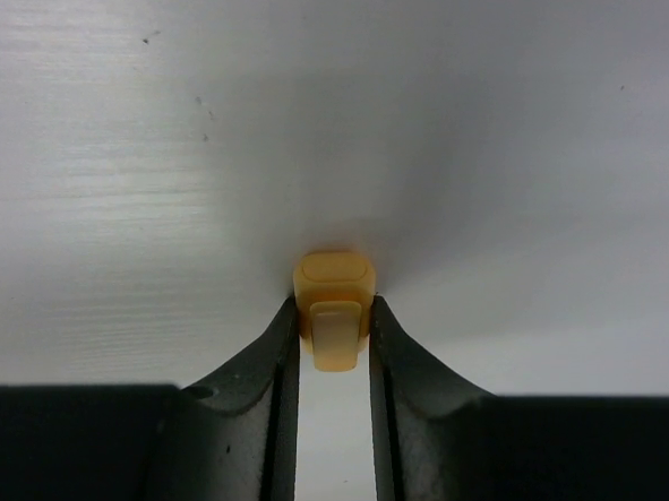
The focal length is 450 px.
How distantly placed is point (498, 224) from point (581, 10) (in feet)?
0.206

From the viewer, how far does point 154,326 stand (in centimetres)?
14.8

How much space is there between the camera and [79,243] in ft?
0.377

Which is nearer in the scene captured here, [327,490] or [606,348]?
[606,348]

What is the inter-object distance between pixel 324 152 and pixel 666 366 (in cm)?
28.1

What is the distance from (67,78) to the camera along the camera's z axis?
0.273 ft

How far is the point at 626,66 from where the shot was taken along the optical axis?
0.332ft

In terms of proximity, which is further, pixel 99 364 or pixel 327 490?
pixel 327 490

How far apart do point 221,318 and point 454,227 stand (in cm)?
8.2

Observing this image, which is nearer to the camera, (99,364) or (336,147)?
(336,147)

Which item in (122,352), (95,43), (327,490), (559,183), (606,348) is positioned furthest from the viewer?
(327,490)

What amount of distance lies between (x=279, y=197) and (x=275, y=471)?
2.49 inches

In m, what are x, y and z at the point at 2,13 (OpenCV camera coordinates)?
(-0.055, -0.040, 0.074)

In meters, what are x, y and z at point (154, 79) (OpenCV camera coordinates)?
(-0.035, -0.033, 0.086)

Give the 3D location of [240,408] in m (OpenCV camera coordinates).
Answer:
(-0.013, 0.022, 0.062)

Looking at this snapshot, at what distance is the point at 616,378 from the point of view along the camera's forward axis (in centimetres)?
26.8

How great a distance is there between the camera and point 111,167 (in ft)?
0.327

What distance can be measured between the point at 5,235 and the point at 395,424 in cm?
10.3

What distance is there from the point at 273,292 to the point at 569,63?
0.337 feet

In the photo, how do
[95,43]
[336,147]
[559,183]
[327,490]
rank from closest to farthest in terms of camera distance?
[95,43] < [336,147] < [559,183] < [327,490]

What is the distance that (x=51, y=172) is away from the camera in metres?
0.098

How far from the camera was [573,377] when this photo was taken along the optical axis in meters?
0.253

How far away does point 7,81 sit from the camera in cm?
8.2
